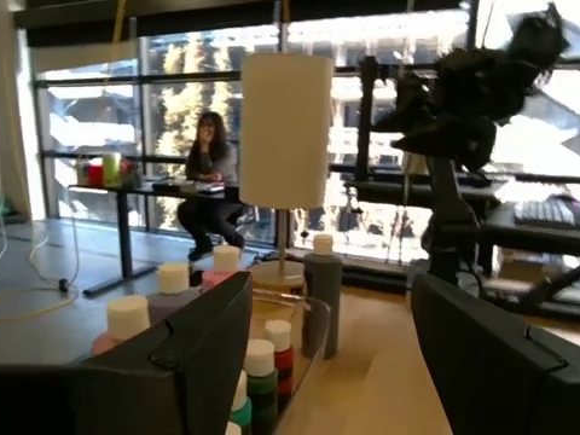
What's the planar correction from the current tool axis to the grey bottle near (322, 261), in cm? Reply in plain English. To center the grey bottle near (322, 261) on the tool axis, the gripper moves 2.2 centimetres right and 15.7 centimetres down.
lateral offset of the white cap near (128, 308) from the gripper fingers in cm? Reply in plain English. Centering the tool tip on the white cap near (128, 308) calls for a sideways translation of 12.6 centimetres left.
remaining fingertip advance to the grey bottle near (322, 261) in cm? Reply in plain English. Counting only the direction the gripper points, the grey bottle near (322, 261) is ahead of the jaw tips by 34.4 centimetres.
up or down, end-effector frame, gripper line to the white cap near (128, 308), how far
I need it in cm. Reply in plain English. For the arm to point straight at the white cap near (128, 308), its up/down shift in the gripper's own frame is 9.5 centimetres down.
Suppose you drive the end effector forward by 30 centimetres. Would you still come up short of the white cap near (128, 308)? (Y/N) N.
